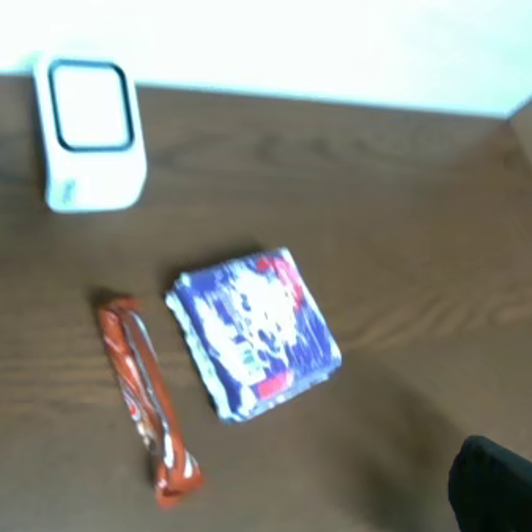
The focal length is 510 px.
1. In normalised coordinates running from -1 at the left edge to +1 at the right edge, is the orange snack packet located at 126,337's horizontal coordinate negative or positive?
negative
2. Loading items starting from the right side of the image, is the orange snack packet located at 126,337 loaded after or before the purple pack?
after
